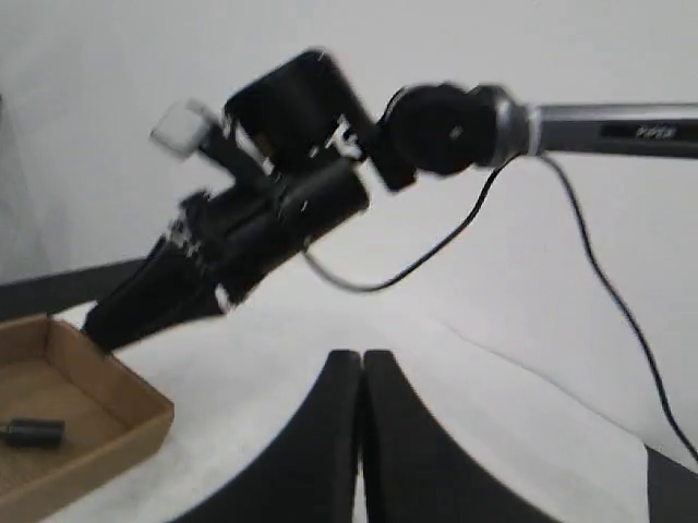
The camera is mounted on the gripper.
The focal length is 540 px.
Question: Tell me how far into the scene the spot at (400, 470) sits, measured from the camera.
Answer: From the viewpoint of this photo, the spot at (400, 470) is 7.3 centimetres away.

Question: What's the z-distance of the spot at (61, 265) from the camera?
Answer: The distance between the camera and the spot at (61, 265) comes out to 122.9 centimetres.

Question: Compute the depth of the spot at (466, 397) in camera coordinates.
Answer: In this image, the depth of the spot at (466, 397) is roughly 66.6 centimetres.

